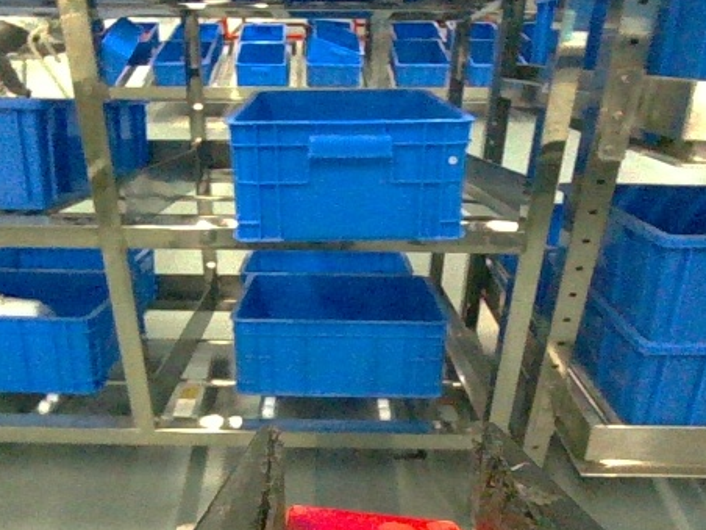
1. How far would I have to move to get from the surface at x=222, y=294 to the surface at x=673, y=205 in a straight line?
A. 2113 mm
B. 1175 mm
B
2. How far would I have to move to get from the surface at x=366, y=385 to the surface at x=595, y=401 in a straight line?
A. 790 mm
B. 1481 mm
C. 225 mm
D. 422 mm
D
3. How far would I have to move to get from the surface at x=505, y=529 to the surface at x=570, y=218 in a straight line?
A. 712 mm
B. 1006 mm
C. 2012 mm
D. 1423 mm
B
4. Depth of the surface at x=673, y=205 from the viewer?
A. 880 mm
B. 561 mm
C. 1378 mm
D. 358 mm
C
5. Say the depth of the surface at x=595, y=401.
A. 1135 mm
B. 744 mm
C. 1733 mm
A
